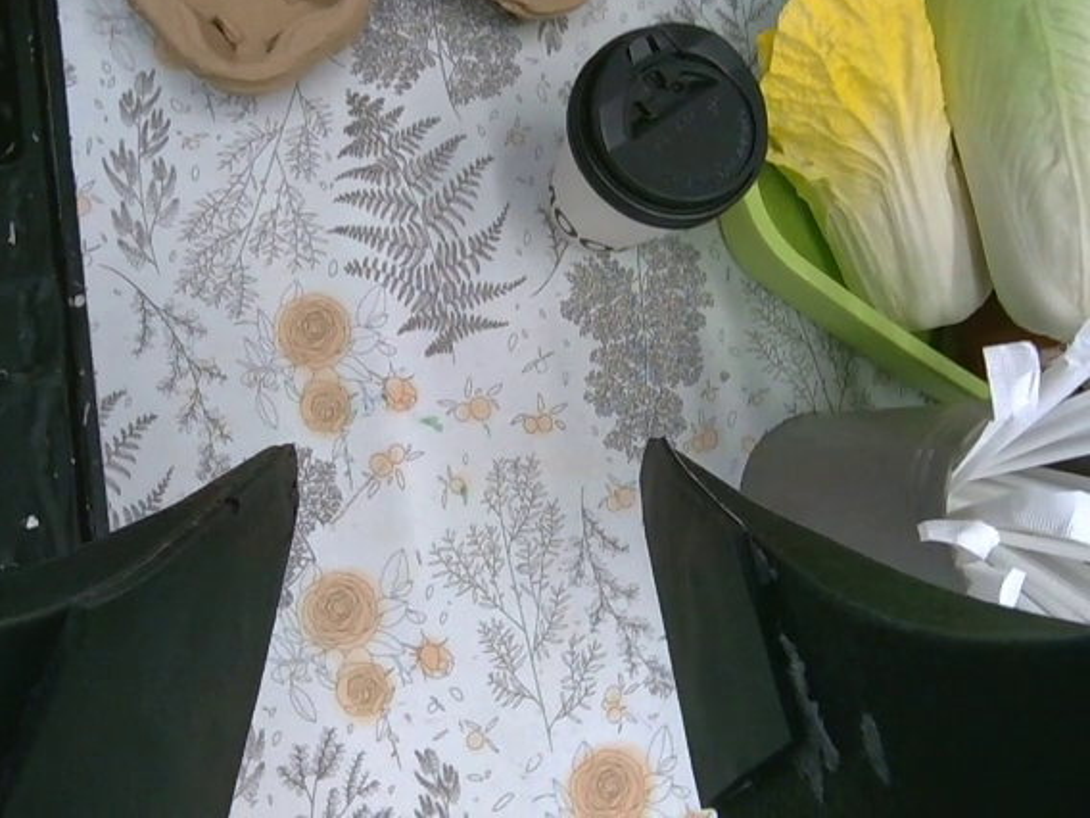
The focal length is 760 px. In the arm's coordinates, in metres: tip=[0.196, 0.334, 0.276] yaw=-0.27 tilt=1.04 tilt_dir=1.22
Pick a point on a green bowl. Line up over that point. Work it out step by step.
Green bowl: pixel (812, 304)
Where the gripper would land: (407, 478)
Offset right in the picture ~ 0.207 m
Offset up in the picture ~ 0.089 m
Picture right, in the arm's axes = (cos(yaw), sin(yaw)) = (cos(-0.27), sin(-0.27)) = (0.964, -0.267)
Picture up, in the arm's axes = (-sin(yaw), cos(yaw)) = (0.267, 0.964)
Move = offset right * picture right + offset up * picture up = 0.207 * (0.964, -0.267) + 0.089 * (0.267, 0.964) = (0.223, 0.031) m
Goal = tip + move = (0.196, 0.334) + (0.223, 0.031) = (0.419, 0.365) m
Distance to move = sqrt(0.223**2 + 0.031**2) = 0.225 m
Already lined up (within 0.02 m)? 0.225 >= 0.02, so no
